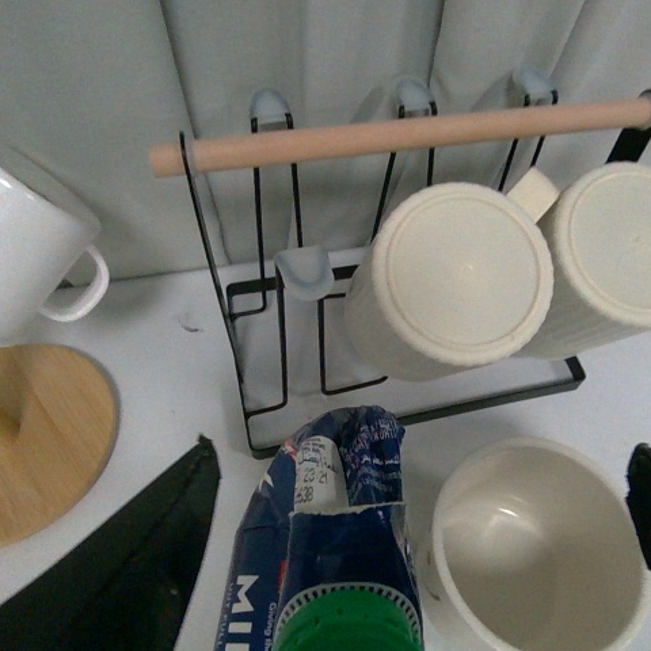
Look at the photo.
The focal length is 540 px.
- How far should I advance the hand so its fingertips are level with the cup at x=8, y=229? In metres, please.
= 0.129
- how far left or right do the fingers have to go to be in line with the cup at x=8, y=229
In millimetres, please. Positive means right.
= -150
